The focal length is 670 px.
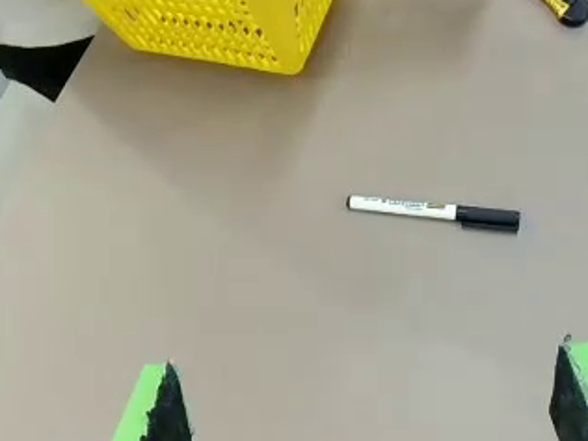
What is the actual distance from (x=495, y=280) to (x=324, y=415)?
0.535ft

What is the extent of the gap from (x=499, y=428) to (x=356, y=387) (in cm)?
10.8

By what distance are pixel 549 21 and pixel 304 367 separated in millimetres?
379

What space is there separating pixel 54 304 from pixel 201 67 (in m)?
0.261

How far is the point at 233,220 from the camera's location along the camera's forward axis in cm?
56.0

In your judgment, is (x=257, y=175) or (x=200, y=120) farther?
(x=200, y=120)

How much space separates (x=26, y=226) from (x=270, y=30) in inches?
11.60

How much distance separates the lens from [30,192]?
24.32 inches

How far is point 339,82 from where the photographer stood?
23.35 inches

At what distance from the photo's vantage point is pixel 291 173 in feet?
1.858

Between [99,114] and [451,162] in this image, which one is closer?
[451,162]

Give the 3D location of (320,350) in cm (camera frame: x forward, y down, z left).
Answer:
(50.1, 9.8, -1.9)

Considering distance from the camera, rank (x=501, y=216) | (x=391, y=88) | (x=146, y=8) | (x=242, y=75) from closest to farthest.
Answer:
(x=501, y=216) < (x=146, y=8) < (x=391, y=88) < (x=242, y=75)

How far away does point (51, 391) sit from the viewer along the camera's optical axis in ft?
1.753

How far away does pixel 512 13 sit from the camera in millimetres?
585

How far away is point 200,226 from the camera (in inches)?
22.24

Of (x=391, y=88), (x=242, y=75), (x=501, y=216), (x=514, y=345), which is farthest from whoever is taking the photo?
(x=242, y=75)

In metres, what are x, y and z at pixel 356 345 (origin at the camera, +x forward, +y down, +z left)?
(0.497, 0.094, -0.046)

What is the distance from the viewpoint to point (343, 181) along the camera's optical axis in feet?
1.814

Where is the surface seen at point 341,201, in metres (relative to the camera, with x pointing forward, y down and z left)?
(0.546, -0.015, -0.038)

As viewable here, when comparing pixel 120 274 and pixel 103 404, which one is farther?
pixel 120 274

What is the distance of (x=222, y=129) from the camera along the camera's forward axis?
1.969 feet

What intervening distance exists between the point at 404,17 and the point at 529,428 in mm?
383
